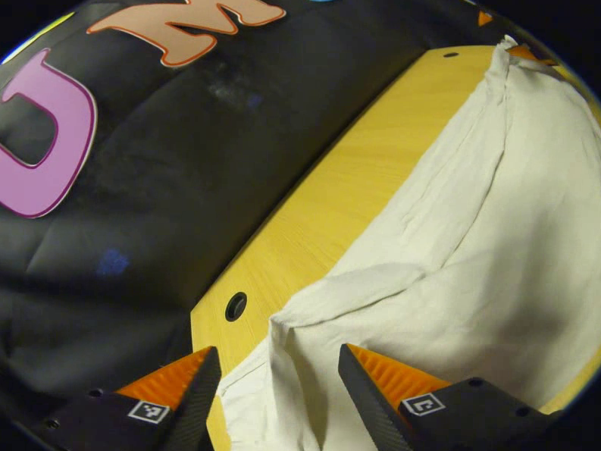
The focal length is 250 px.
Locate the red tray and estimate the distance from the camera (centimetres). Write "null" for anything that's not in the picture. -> null
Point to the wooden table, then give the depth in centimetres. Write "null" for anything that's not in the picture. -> (x=340, y=196), 35.8 centimeters
